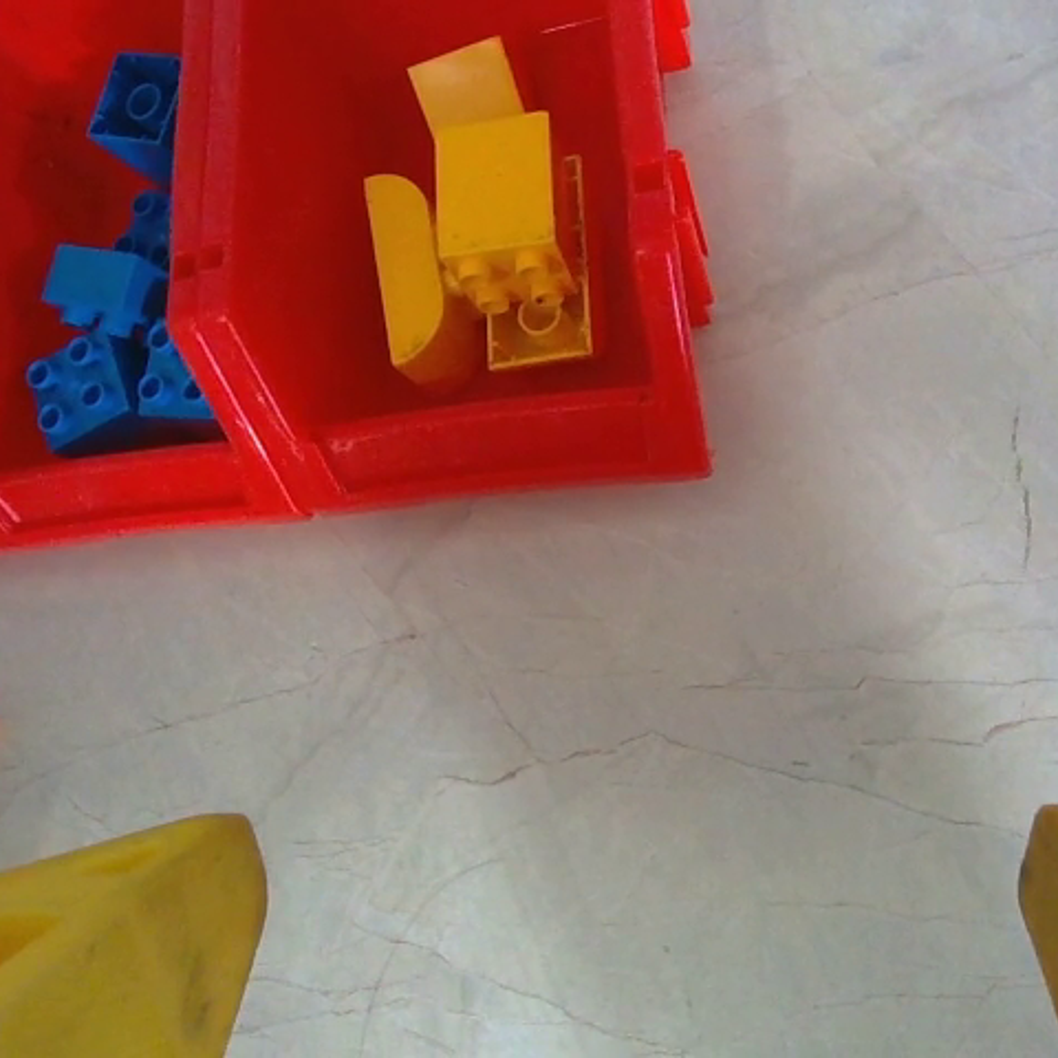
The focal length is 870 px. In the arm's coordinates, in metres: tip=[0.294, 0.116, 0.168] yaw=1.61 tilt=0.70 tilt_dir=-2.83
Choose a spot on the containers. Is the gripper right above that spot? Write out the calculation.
Containers: at (463, 463)
Going straight down, the gripper lands at: (767, 771)
Offset right in the picture: about -0.077 m
Offset up in the picture: about 0.085 m
Picture right, in the arm's axes = (cos(yaw), sin(yaw)) = (cos(1.61), sin(1.61)) = (-0.039, 0.999)
Picture up, in the arm's axes = (-sin(yaw), cos(yaw)) = (-0.999, -0.039)
Move = offset right * picture right + offset up * picture up = -0.077 * (-0.039, 0.999) + 0.085 * (-0.999, -0.039) = (-0.082, -0.080) m
New position = tip + move = (0.294, 0.116) + (-0.082, -0.080) = (0.212, 0.036) m
Distance to move = sqrt((-0.082)^2 + (-0.080)^2) = 0.115 m
Lined up (within 0.02 m)? 0.115 >= 0.02, so no
